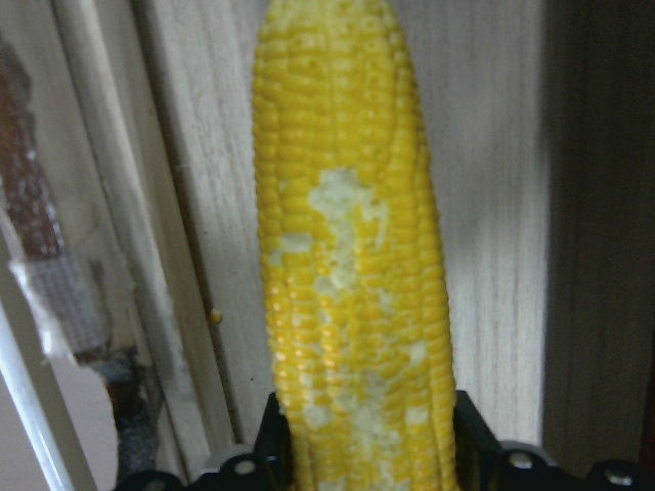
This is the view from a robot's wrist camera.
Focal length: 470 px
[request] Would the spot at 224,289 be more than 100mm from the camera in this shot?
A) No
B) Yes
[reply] B) Yes
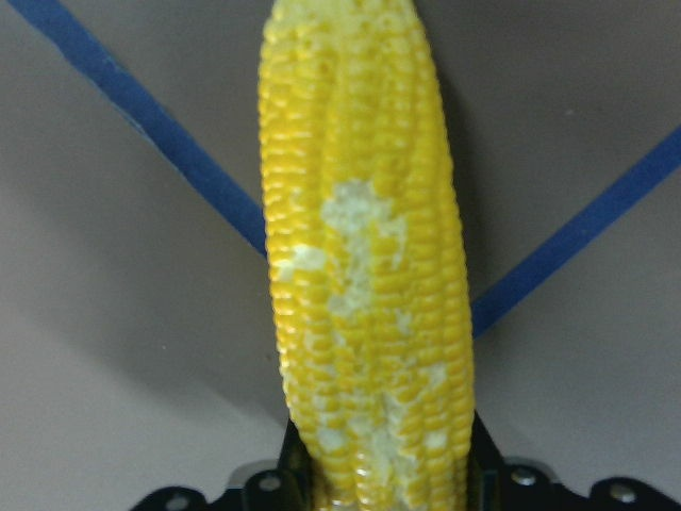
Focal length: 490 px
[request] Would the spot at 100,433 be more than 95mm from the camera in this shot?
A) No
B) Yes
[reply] B) Yes
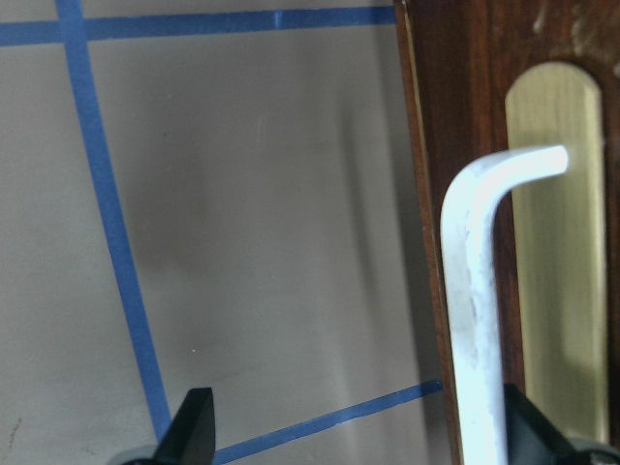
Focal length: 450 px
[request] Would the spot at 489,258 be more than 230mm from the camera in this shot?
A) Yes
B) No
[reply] B) No
